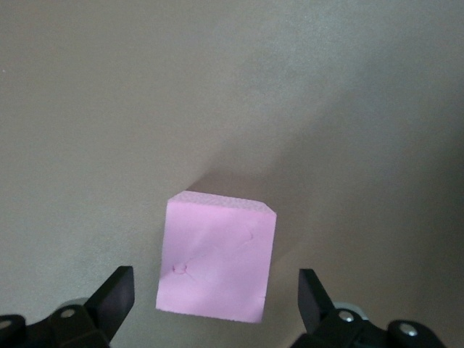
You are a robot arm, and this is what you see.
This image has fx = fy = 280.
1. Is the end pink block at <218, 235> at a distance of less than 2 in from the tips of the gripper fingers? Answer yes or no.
Yes
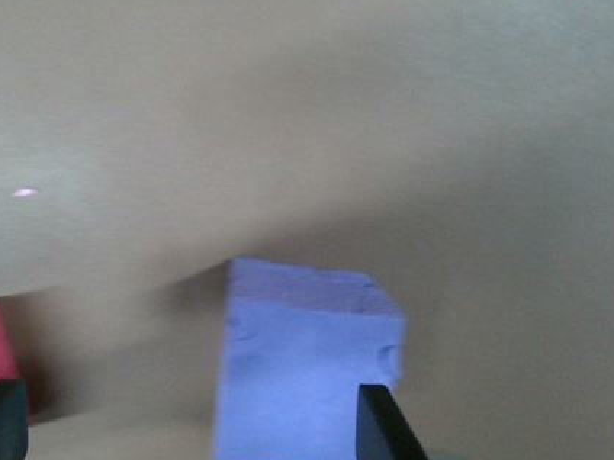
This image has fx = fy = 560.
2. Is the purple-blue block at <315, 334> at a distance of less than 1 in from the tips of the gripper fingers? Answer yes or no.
No
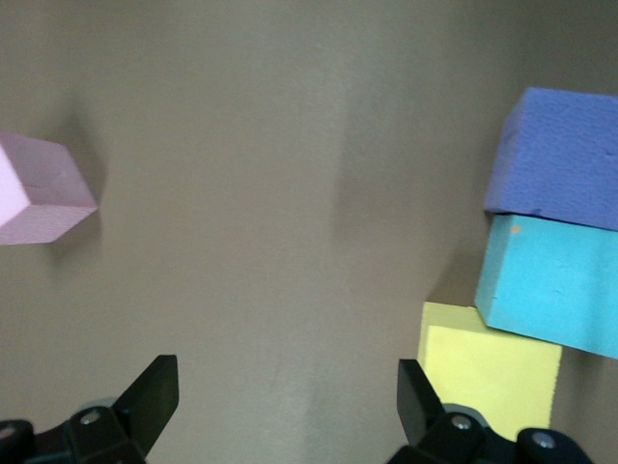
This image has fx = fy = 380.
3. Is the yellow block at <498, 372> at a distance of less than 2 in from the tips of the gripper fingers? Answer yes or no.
No
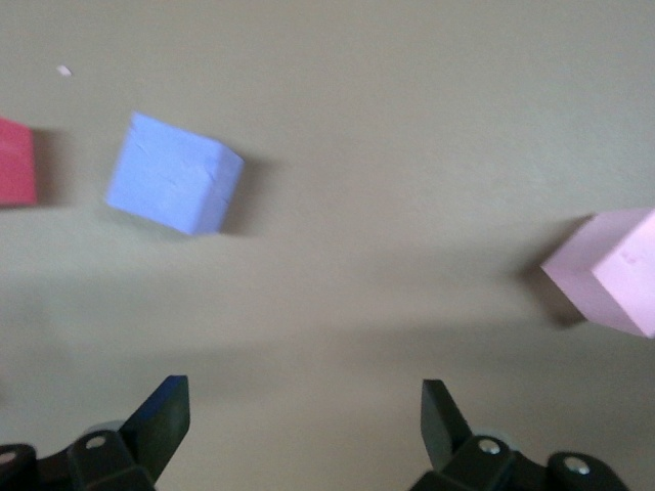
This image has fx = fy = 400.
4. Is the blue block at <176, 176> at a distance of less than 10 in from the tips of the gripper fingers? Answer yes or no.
Yes
